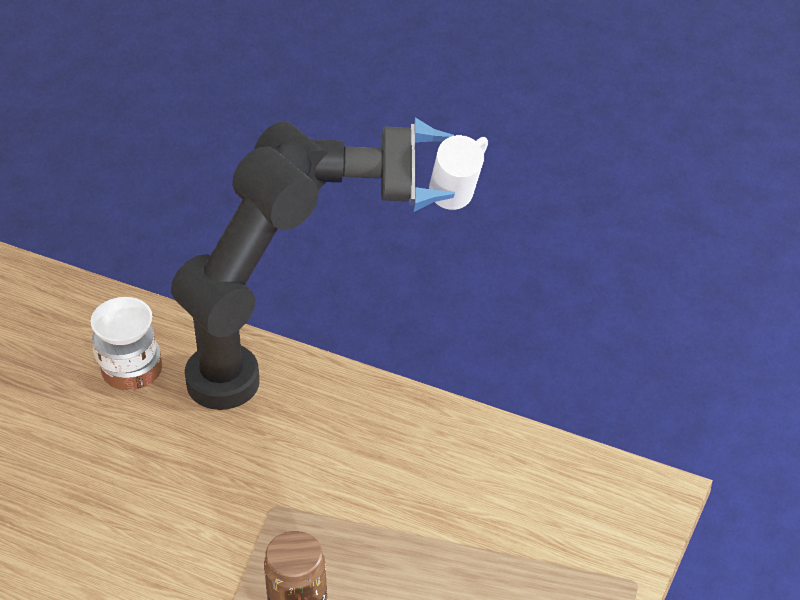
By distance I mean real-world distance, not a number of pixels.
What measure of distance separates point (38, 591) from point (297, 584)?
371 millimetres

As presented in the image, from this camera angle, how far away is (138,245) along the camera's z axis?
12.605 feet

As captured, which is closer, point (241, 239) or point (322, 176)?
point (241, 239)

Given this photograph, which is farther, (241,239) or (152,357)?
(152,357)

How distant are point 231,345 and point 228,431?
0.120m

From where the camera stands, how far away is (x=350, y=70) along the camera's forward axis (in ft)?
14.028

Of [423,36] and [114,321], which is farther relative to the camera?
[423,36]

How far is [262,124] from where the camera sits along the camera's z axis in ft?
13.558

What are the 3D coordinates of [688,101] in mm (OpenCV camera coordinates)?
(688, -474, 4182)

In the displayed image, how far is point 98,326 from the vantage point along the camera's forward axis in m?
2.393

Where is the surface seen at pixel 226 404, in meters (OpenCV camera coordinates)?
(-0.236, 0.142, 2.386)

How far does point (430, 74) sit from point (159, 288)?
94.1 cm

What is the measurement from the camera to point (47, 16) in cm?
444.1

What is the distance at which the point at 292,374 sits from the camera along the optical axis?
244.4cm

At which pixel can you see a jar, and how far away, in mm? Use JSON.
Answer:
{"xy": [295, 568], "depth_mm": 2022}

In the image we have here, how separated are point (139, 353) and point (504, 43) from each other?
2178 mm

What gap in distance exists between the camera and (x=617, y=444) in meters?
3.432

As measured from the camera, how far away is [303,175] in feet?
7.346
